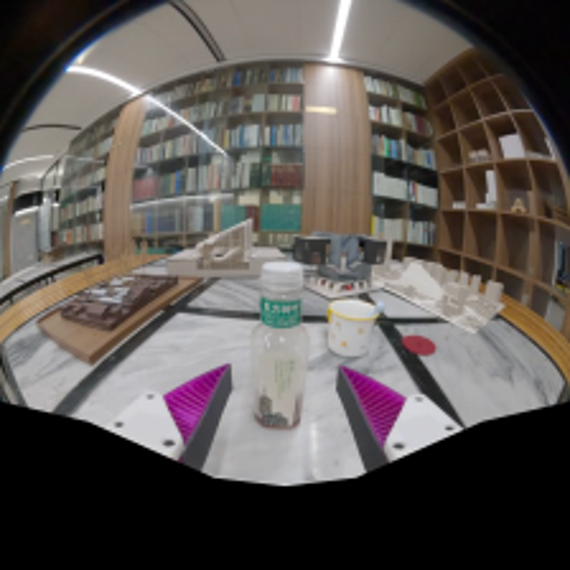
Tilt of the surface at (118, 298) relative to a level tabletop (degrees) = 5 degrees
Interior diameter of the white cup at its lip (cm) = 8.7 centimeters
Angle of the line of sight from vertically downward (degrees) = 73 degrees
